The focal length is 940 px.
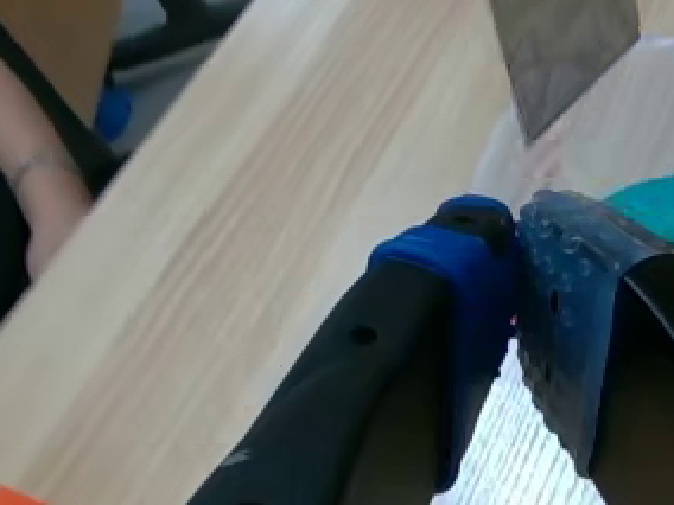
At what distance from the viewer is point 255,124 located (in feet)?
1.56

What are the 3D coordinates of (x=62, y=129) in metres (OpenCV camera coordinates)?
(-0.371, -0.171, 1.317)

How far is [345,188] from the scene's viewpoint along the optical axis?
1.373 ft

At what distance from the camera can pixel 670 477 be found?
0.09 meters

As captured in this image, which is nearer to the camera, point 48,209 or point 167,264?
point 167,264

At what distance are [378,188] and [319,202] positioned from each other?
2.8 centimetres

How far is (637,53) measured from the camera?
0.877 feet

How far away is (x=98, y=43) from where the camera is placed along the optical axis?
1378 mm

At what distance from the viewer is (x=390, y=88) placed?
45.0 centimetres

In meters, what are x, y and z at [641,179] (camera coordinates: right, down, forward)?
(0.102, -0.025, 0.304)

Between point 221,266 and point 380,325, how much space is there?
33.1cm

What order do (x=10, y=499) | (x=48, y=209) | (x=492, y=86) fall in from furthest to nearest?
(x=48, y=209)
(x=492, y=86)
(x=10, y=499)

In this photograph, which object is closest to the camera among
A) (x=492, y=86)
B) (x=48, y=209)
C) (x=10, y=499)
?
(x=10, y=499)

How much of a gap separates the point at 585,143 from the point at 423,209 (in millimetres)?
109

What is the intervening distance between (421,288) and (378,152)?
0.33m

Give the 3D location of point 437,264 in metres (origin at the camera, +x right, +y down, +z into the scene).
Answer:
(0.011, 0.001, 0.103)

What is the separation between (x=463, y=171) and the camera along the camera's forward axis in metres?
0.39

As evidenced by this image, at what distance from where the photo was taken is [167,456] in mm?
366

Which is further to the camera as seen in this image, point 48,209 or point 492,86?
point 48,209

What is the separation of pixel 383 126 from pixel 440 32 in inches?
2.60

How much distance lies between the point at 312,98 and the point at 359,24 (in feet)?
0.18

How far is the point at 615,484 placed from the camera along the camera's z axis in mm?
102
